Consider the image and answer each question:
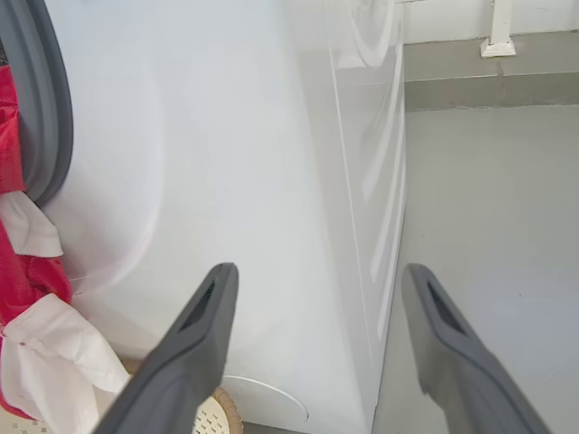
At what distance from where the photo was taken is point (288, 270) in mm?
251

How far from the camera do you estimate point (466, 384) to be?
0.234ft

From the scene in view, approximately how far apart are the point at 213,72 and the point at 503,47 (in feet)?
3.275

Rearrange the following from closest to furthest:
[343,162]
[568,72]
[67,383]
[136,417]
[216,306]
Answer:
[136,417]
[216,306]
[343,162]
[67,383]
[568,72]

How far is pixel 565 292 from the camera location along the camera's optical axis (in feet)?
1.694

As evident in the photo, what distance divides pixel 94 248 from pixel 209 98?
19.0 cm

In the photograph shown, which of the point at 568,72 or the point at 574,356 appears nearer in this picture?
the point at 574,356

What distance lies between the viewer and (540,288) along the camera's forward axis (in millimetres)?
529

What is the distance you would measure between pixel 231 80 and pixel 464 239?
544mm

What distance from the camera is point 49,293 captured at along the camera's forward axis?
31.2cm

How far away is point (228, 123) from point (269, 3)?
0.056 meters

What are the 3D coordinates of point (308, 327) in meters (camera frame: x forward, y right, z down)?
(0.285, 0.012, 0.078)

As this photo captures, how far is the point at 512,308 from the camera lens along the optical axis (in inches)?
20.27

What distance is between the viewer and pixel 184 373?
0.076 meters

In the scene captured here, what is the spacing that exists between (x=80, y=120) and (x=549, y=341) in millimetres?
524

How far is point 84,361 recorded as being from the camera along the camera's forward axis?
1.019ft

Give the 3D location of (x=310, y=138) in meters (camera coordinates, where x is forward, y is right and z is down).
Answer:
(0.192, 0.009, -0.036)

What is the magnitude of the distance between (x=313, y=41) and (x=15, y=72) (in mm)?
164

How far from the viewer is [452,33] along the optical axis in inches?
42.35

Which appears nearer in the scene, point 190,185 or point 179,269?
point 190,185

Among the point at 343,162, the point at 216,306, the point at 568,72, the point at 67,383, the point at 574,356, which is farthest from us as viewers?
the point at 568,72

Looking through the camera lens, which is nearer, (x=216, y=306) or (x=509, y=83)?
(x=216, y=306)

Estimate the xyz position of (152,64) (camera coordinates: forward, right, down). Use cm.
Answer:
(19.4, -6.2, -6.9)
